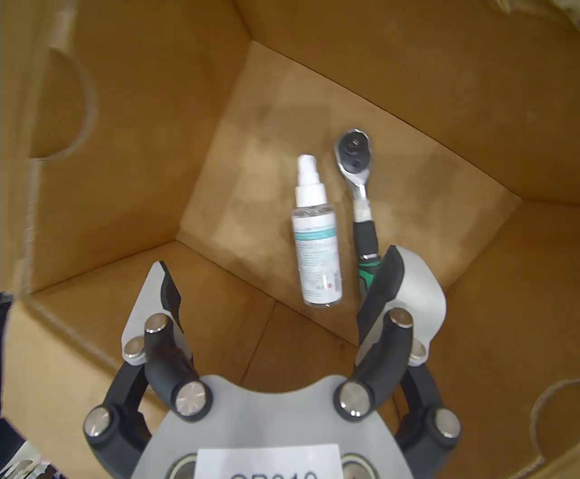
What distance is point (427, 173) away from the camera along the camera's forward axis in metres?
0.20

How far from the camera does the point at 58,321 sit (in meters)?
0.12

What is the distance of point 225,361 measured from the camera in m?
0.17

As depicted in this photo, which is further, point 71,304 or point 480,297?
point 480,297

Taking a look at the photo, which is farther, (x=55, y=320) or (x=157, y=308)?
(x=55, y=320)

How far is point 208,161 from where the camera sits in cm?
23.3

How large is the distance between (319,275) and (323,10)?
0.612 ft

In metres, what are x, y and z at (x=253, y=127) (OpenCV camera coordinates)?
(-0.034, -0.110, 0.216)

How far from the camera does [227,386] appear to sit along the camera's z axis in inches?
2.38

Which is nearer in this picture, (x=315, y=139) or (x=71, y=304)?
(x=71, y=304)

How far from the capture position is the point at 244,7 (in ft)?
0.48

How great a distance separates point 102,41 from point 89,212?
0.317ft

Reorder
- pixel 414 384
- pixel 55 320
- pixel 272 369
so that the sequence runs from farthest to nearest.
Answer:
1. pixel 272 369
2. pixel 55 320
3. pixel 414 384

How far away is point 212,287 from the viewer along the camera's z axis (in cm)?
23.0

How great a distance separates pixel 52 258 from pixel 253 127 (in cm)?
18.8

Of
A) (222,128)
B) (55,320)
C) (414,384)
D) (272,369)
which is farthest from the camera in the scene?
(222,128)

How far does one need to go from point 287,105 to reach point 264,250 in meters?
0.15

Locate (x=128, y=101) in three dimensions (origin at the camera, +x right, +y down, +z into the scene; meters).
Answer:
(-0.090, -0.077, 0.117)

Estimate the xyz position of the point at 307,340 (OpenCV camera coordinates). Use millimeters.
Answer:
(22, 110, 233)

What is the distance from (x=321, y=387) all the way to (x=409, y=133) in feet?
0.71

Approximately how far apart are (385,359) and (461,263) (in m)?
0.21

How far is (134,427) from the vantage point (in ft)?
0.21

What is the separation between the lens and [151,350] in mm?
69
